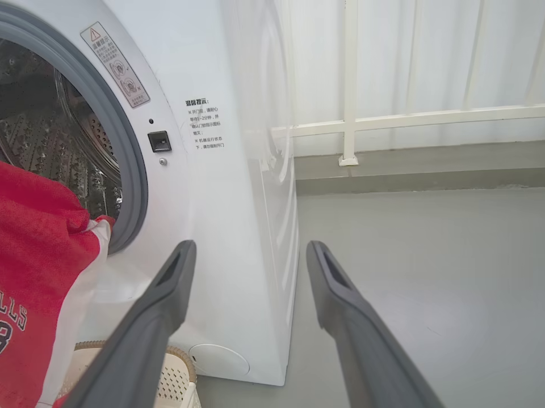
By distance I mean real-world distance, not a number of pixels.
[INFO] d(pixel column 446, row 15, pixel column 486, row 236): 25.8 in
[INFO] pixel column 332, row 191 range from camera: 40.9 in
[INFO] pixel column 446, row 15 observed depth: 35.1 in
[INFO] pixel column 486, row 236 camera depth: 28.8 in
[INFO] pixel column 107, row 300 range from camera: 15.5 in
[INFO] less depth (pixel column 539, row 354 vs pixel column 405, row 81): pixel column 539, row 354
